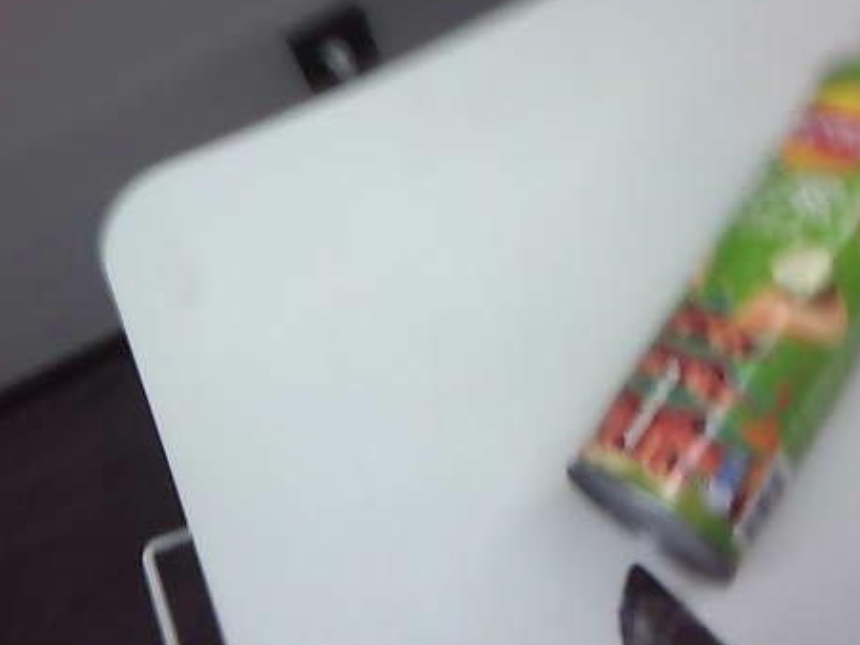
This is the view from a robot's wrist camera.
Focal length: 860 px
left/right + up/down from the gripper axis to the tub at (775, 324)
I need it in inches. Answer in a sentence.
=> To line the gripper up with the tub at (775, 324) in its own frame, it should move 6.1 inches to the right and 3.7 inches down.
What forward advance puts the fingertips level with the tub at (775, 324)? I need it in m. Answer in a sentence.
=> Along the tool axis, the tub at (775, 324) sits beyond the tool tip by 0.196 meters.
